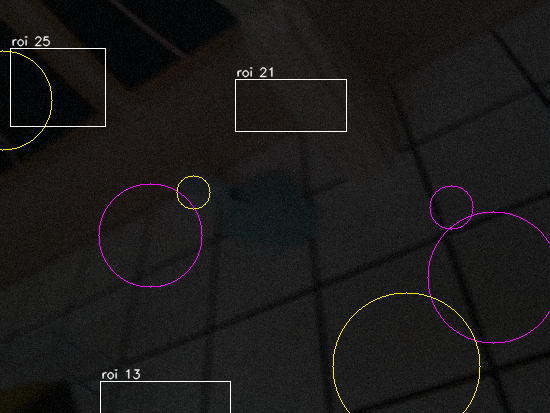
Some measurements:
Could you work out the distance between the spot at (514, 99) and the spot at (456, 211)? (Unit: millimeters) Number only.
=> 108
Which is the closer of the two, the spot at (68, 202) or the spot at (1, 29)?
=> spot at (1, 29)
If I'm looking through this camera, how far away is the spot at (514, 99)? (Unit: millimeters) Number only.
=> 370
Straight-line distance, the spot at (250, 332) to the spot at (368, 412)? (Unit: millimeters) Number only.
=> 119
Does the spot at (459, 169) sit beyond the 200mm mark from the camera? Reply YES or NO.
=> YES.
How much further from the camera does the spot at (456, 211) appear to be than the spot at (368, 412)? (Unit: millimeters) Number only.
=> 54
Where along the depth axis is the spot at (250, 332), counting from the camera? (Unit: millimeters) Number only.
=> 373
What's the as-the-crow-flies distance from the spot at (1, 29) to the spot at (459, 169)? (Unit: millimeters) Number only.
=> 431
